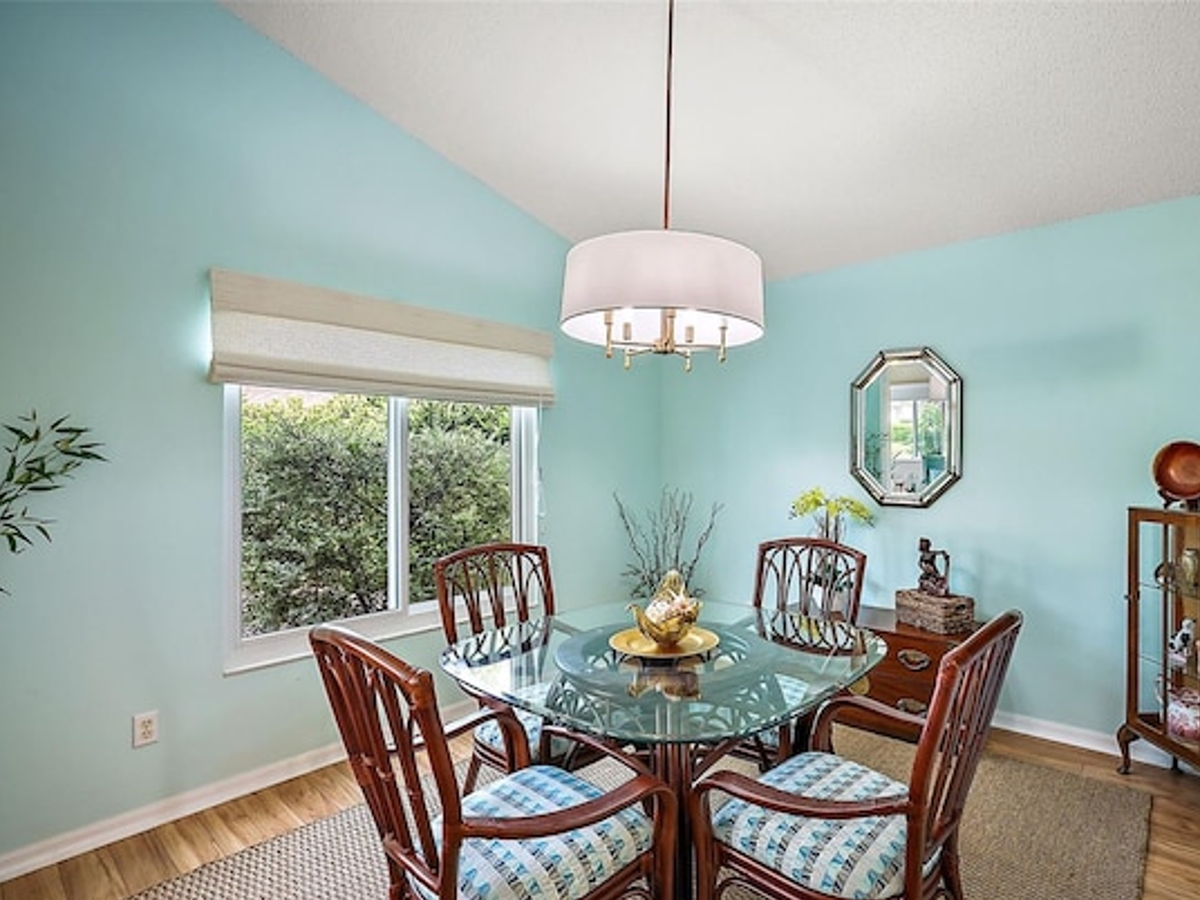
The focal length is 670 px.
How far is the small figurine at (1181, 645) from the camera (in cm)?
253.5
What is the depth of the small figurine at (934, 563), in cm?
319.3
